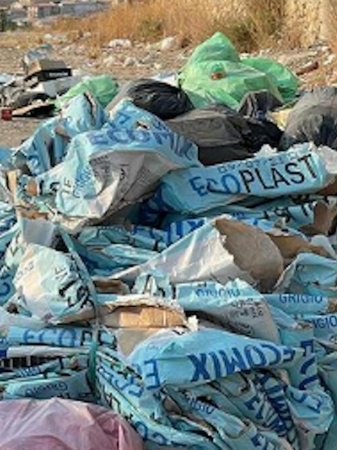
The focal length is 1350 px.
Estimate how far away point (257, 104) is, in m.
6.29
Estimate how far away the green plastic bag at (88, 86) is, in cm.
501.6
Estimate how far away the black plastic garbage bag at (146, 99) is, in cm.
440.2
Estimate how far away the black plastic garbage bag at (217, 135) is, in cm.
361.7
